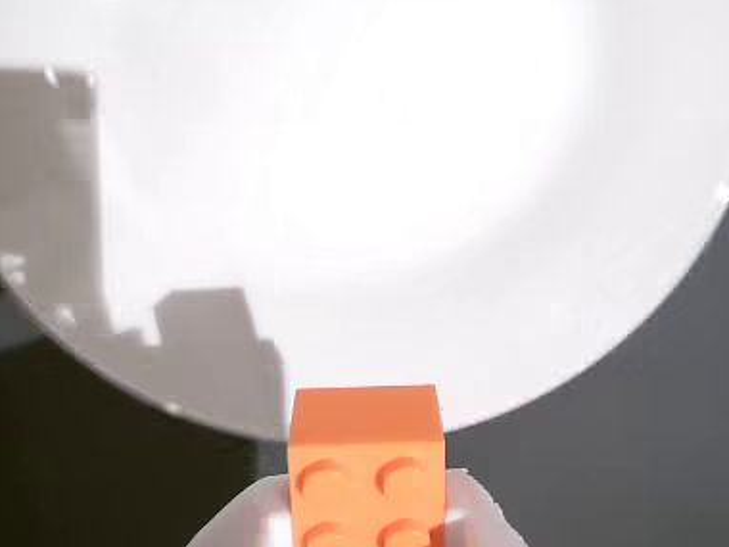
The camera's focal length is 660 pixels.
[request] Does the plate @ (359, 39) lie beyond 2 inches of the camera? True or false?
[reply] true
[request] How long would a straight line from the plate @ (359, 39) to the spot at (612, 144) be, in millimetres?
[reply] 62 millimetres
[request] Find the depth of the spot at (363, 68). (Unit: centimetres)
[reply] 15.3 centimetres
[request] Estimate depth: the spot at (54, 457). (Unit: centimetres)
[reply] 15.7 centimetres
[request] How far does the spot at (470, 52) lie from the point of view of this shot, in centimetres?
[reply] 15.4 centimetres
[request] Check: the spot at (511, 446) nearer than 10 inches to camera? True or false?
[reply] true
